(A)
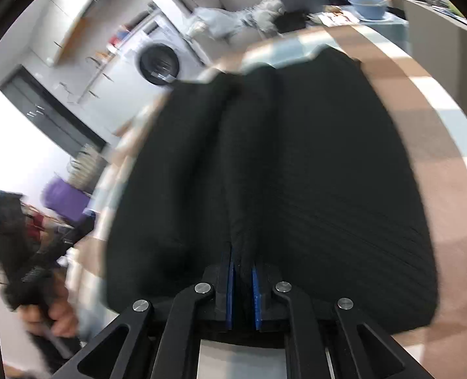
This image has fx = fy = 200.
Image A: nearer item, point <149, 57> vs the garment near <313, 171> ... garment near <313, 171>
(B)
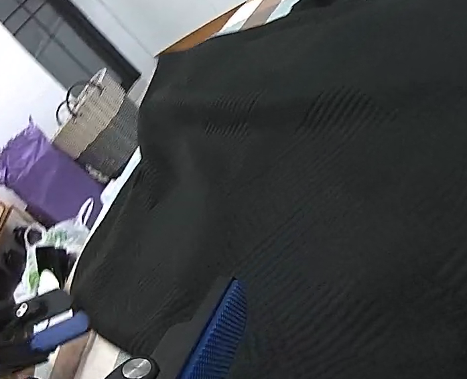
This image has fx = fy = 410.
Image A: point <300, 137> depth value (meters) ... 0.183
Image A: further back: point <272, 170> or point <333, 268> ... point <272, 170>
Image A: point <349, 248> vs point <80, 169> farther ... point <80, 169>
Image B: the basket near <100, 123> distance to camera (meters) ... 1.603
